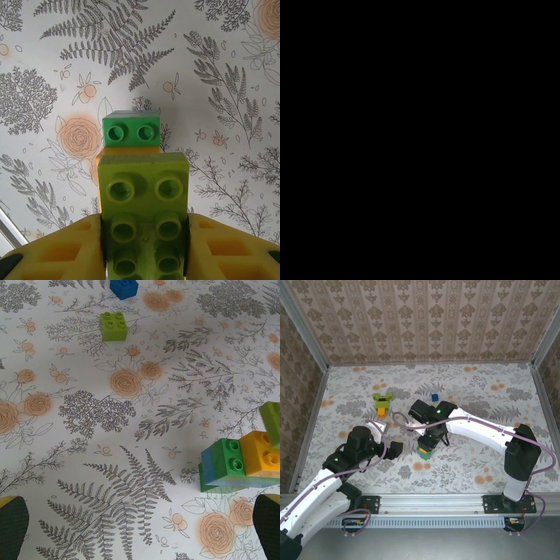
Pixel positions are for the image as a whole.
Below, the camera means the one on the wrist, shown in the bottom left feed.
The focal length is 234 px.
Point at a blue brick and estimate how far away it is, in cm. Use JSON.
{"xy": [123, 286], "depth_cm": 34.5}
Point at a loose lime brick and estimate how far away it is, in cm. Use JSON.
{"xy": [113, 326], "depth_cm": 30.4}
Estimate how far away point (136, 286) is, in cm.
35.5
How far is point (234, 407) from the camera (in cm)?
31.2
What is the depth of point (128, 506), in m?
0.227
